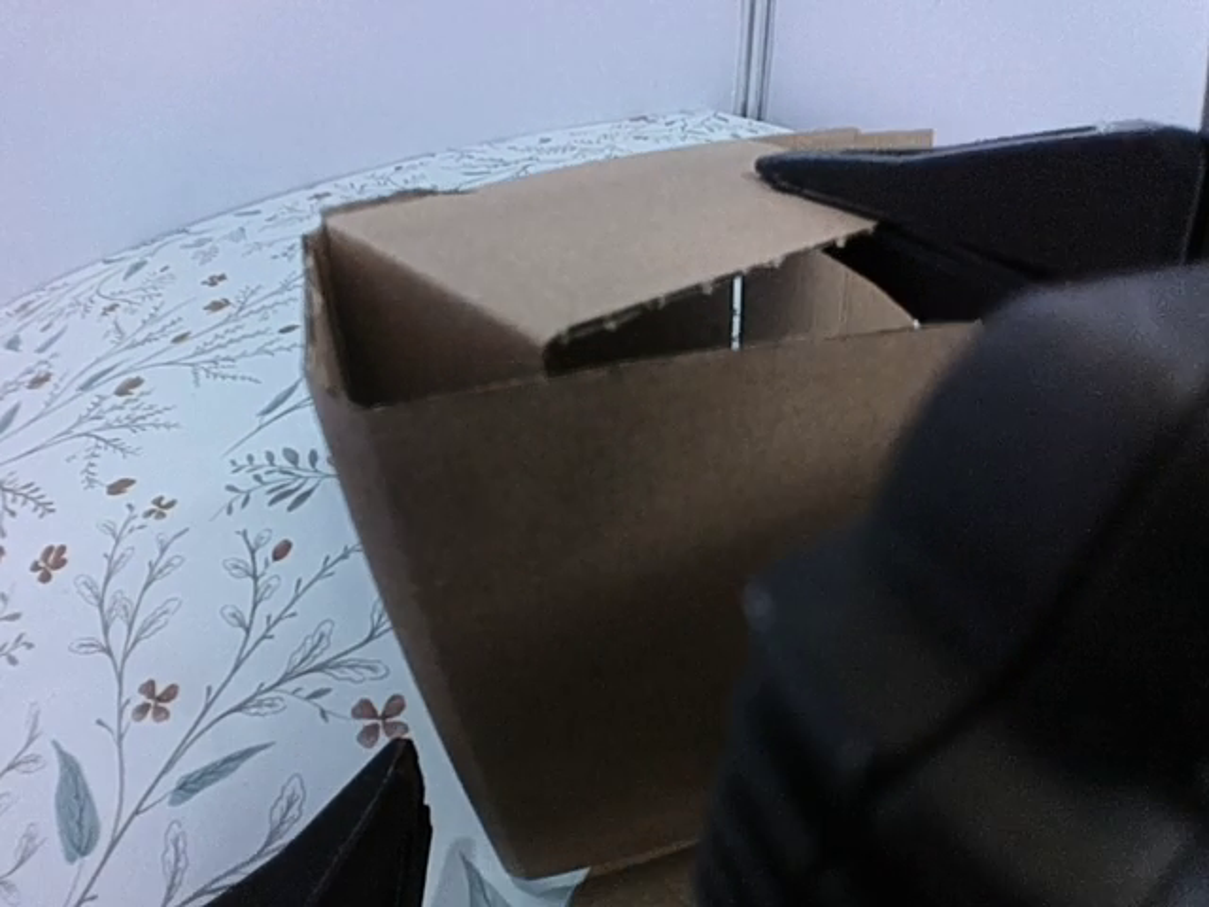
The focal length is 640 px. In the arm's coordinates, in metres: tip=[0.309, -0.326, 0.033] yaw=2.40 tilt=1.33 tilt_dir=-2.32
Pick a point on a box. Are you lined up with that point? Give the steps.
Box: at (573, 473)
Where the gripper would land if lowered straight down: (601, 776)
Error right in the image ~ -0.003 m
Error up in the image ~ 0.002 m
Image right, in the arm's axes = (cos(yaw), sin(yaw)) = (cos(2.40), sin(2.40)) = (-0.737, 0.675)
Image up, in the arm's axes = (-sin(yaw), cos(yaw)) = (-0.675, -0.737)
Move = error right * image right + error up * image up = -0.003 * (-0.737, 0.675) + 0.002 * (-0.675, -0.737) = (0.001, -0.003) m
New position = tip + move = (0.309, -0.326) + (0.001, -0.003) = (0.310, -0.329) m
Distance to move = sqrt(0.001**2 + (-0.003)**2) = 0.003 m
Lined up (within 0.02 m)? 0.003 < 0.02, so yes
